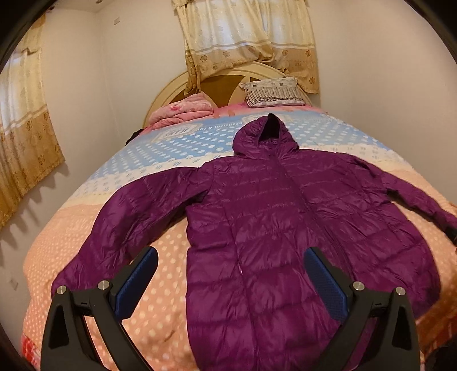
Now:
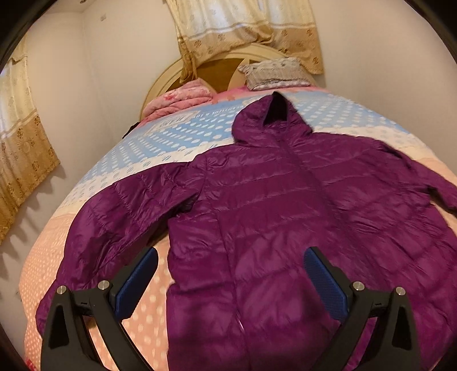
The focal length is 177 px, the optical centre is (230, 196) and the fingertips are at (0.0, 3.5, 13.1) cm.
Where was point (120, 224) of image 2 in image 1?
[147, 208]
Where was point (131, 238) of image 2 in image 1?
[156, 219]
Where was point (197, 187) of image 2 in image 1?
[206, 185]
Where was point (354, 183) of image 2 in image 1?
[324, 186]
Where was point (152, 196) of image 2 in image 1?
[171, 190]
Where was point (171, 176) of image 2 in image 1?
[186, 177]
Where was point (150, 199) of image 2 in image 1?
[169, 192]
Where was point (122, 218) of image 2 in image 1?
[148, 205]
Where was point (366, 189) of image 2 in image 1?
[333, 191]
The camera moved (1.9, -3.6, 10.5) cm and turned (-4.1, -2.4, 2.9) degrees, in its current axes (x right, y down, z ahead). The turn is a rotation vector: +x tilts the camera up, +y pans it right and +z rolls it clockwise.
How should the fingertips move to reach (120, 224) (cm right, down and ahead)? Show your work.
Match in image 1: (147, 208)
Lens distortion: too large to triangulate
Depth by eye: about 24.1 cm
Right of the camera: about -17.6 cm
Down from the camera: about 4.4 cm
From the fingertips = (right, down, depth) - fingertips = (-17.6, 4.4, 24.1) - (0.0, 3.5, 13.1) = (-17.6, 0.9, 11.0) cm
Between the fingers? no
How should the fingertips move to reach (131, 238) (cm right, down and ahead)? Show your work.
Match in image 1: (156, 219)
Lens distortion: too large to triangulate
Depth by eye: about 23.6 cm
Right of the camera: about -15.2 cm
Down from the camera: about 6.4 cm
From the fingertips = (right, down, depth) - fingertips = (-15.2, 6.4, 23.6) - (0.0, 3.5, 13.1) = (-15.2, 2.9, 10.5) cm
Between the fingers? no
